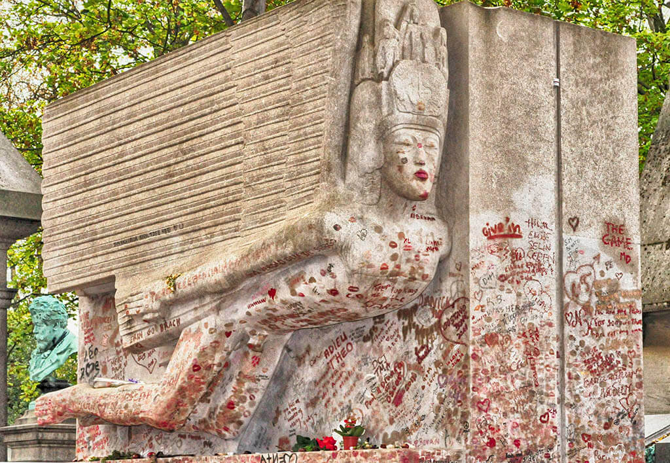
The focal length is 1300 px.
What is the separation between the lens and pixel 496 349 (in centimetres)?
884

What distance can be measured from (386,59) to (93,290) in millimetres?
4422

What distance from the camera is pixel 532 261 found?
9.12 metres

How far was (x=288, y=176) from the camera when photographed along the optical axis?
31.2 ft

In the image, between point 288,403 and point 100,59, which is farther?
point 100,59

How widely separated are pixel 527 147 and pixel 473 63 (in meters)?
0.72

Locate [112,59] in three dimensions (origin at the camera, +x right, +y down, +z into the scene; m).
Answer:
(-3.30, -2.56, 19.31)

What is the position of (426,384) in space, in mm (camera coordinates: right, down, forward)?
(633, 1059, 9008)

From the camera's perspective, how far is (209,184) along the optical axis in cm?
1036

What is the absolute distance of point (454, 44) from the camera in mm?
9242

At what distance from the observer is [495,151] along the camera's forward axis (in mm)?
9102

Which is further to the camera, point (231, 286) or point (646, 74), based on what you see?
point (646, 74)

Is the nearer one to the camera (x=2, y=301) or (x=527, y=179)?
(x=527, y=179)

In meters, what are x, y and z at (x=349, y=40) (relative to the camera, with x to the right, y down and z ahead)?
(0.10, -1.35, 9.16)

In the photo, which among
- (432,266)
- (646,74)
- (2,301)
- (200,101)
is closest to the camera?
(432,266)

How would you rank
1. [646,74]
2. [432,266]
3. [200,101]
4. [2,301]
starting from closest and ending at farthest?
[432,266]
[200,101]
[2,301]
[646,74]

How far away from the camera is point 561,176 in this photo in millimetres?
9375

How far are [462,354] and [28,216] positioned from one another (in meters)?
6.61

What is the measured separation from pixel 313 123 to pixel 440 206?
109 centimetres

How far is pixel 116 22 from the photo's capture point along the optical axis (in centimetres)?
1884

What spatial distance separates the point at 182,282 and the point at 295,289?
1341 millimetres

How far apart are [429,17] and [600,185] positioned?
71.0 inches

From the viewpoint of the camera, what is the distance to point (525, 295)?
9.05m
